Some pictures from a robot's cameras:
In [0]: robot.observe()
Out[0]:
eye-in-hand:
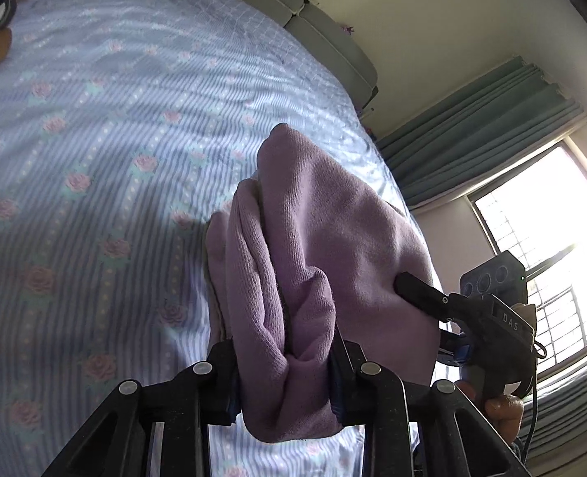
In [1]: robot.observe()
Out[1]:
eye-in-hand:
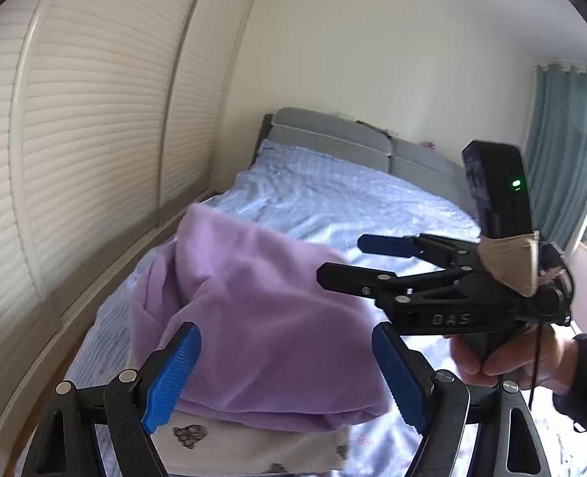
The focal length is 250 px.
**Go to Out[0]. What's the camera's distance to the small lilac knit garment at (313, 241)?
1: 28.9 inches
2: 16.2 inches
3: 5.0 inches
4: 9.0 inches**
3

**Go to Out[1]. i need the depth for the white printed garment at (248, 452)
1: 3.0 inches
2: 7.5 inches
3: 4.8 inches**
3

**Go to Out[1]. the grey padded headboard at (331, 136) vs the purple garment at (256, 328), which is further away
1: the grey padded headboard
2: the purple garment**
1

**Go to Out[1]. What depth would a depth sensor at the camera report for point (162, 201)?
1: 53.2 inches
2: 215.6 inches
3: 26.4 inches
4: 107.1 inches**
1

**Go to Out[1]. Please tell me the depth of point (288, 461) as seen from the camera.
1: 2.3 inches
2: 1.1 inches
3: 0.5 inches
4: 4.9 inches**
4

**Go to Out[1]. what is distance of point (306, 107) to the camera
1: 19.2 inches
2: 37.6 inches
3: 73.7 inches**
3

